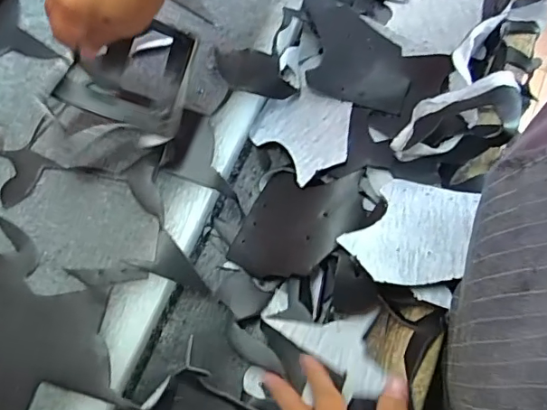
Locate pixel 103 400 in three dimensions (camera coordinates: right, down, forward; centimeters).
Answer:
(-13.8, 15.9, 41.0)

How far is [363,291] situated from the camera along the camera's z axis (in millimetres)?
444

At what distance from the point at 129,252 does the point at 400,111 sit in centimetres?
28.6

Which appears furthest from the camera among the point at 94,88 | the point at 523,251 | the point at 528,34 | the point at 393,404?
the point at 528,34

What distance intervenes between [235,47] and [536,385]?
398 millimetres

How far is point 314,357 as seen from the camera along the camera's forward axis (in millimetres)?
425

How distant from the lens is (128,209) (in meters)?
0.457

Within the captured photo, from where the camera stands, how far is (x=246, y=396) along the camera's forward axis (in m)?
0.428

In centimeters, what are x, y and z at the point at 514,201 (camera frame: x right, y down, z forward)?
(13.1, -0.2, 27.3)

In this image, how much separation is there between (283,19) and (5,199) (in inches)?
12.25

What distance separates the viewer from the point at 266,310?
1.508 feet

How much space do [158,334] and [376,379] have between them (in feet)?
0.645

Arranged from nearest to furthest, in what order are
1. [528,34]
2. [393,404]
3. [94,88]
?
[393,404]
[94,88]
[528,34]

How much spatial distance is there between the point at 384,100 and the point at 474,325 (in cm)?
27.3

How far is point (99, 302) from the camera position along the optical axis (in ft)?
1.422

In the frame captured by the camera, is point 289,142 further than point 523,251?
Yes

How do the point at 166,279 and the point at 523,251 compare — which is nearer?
the point at 523,251

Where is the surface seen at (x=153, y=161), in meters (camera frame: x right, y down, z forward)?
(-0.112, -0.041, 0.467)

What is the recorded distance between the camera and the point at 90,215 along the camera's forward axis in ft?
1.491

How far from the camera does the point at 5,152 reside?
463 millimetres

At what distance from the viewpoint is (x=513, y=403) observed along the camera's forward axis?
0.239 metres

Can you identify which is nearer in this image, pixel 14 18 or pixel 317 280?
pixel 317 280
